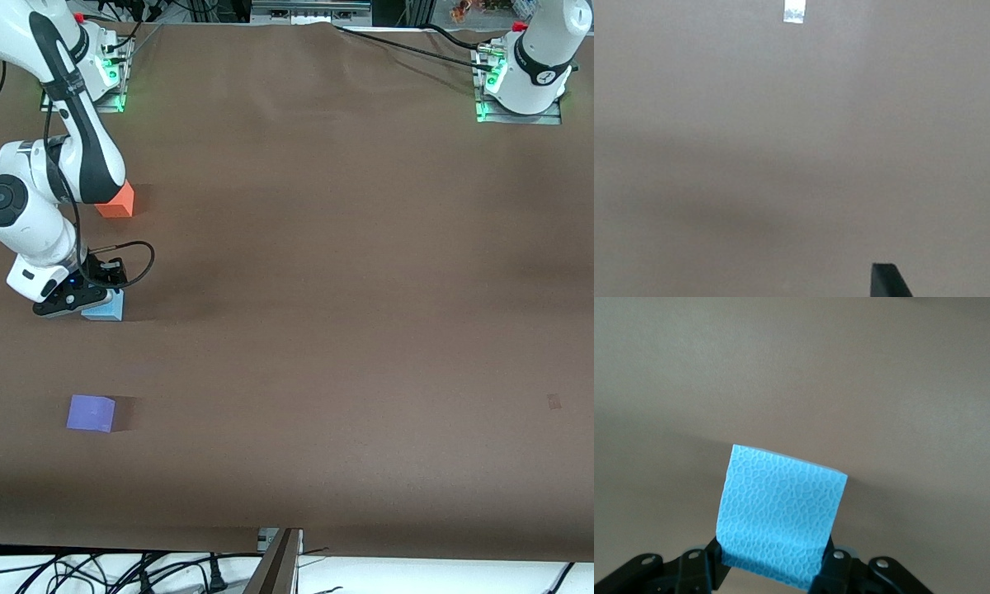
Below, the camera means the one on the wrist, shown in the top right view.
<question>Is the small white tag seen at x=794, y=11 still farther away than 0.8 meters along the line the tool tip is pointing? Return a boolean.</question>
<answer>False</answer>
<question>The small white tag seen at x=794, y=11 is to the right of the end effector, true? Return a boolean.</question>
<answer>True</answer>
